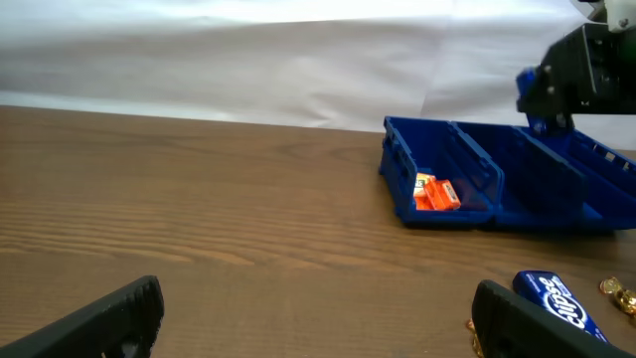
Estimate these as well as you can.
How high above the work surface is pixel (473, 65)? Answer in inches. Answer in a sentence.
Its height is 5.6 inches.

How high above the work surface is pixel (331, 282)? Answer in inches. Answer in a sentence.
It's 0.0 inches up.

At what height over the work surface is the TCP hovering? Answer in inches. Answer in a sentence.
I'd estimate 6.6 inches.

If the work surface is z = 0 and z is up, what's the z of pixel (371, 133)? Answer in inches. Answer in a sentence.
It's 0.0 inches up.

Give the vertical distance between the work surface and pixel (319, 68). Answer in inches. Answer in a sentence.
Its height is 4.5 inches.

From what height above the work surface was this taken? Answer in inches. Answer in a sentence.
It's 9.8 inches up.

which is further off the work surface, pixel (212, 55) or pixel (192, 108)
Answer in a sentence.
Pixel (212, 55) is higher.

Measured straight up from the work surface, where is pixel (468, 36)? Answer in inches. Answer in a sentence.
Its height is 7.4 inches.

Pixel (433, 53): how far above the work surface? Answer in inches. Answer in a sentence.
Its height is 6.1 inches.

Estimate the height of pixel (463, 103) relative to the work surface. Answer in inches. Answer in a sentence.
It's 2.9 inches up.

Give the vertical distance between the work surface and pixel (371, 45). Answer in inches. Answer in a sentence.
Its height is 6.2 inches.

